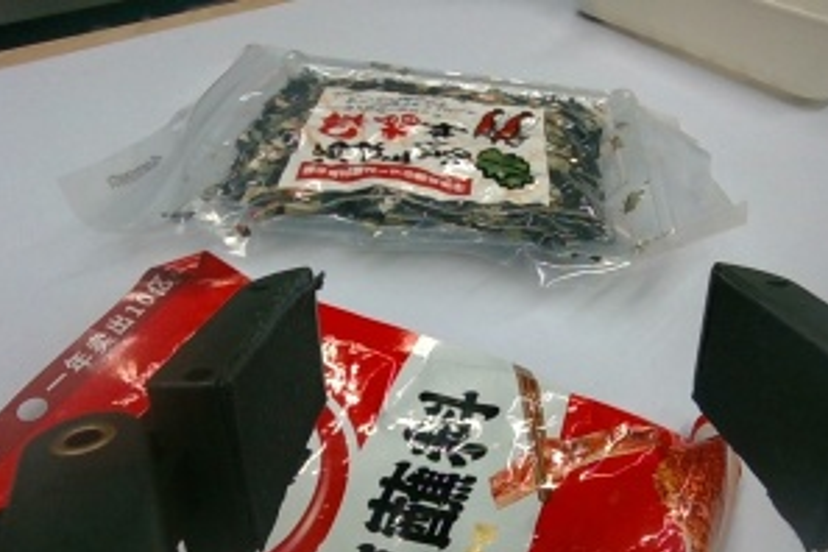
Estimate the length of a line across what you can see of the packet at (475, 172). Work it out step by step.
Actual span ≈ 27.5 cm
Endpoints: (145, 139), (725, 197)
Span in pixels = √((725 − 145)² + (197 − 139)²) = 583 px
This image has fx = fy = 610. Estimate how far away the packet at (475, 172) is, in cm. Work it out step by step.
Distance from the camera = focal length × actual span ÷ span in pixels = 610 × 27.5 ÷ 583 = 28.8 cm
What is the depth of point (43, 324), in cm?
21.5
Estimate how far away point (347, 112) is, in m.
0.310
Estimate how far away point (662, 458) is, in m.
0.172
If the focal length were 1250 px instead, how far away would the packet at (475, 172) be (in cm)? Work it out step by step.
Distance from the camera = focal length × actual span ÷ span in pixels = 1250 × 27.5 ÷ 583 = 59.0 cm
